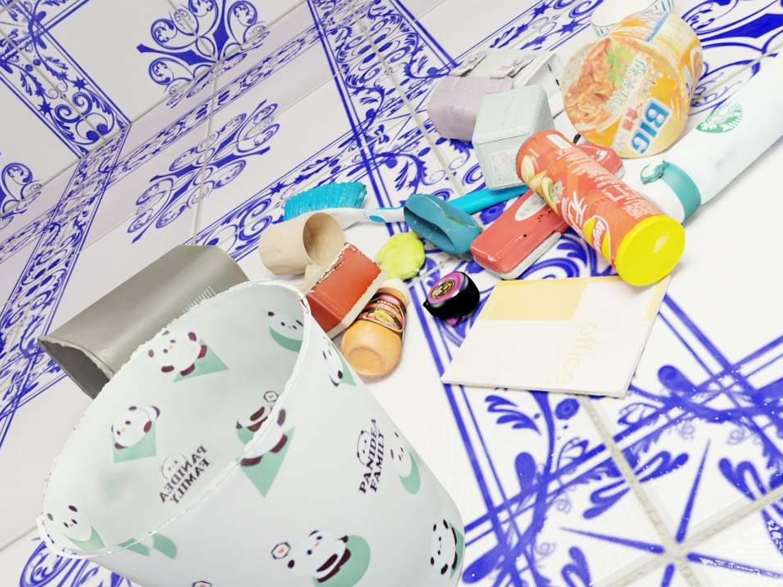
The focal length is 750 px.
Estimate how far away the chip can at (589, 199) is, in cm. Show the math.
Opposite edges: (531, 136), (670, 271)
True size parallel to the image plane ≈ 19.6 cm
Apparent size = √((670 − 531)² + (271 − 136)²) = 194 px
Depth = focal length × true size / apparent size = 750 × 19.6 / 194 = 75.8 cm
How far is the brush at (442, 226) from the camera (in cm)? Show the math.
Opposite edges: (405, 202), (472, 241)
True size parallel to the image plane ≈ 9.7 cm
Apparent size = √((472 − 405)² + (241 − 202)²) = 78 px
Depth = focal length × true size / apparent size = 750 × 9.7 / 78 = 93.3 cm
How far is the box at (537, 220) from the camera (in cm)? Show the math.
Opposite edges: (486, 269), (611, 149)
True size parallel to the image plane ≈ 20.3 cm
Apparent size = √((611 − 486)² + (269 − 149)²) = 173 px
Depth = focal length × true size / apparent size = 750 × 20.3 / 173 = 88.0 cm
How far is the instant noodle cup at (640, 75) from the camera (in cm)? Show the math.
Opposite edges: (633, 13), (633, 158)
True size parallel to the image plane ≈ 16.9 cm
Apparent size = 158 − 13 = 145 px
Depth = focal length × true size / apparent size = 750 × 16.9 / 145 = 87.4 cm
